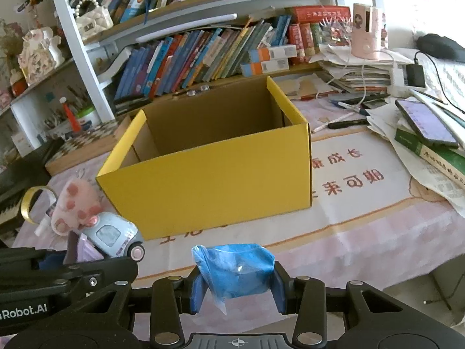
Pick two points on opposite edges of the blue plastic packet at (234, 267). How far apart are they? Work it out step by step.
Actual size ≈ 3.7 cm
Edges: (206, 281), (268, 251)
Size in pixels = √((268 - 206)² + (281 - 251)²) = 69 px
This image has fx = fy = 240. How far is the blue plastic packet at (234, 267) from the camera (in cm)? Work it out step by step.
Depth = focal length · actual size / size in pixels = 240 · 3.7 / 69 = 12.9 cm
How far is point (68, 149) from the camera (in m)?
0.596
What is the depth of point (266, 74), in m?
0.660
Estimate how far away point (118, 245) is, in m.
0.148
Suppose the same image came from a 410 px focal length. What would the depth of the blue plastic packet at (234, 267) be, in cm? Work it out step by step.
Depth = focal length · actual size / size in pixels = 410 · 3.7 / 69 = 22.0 cm
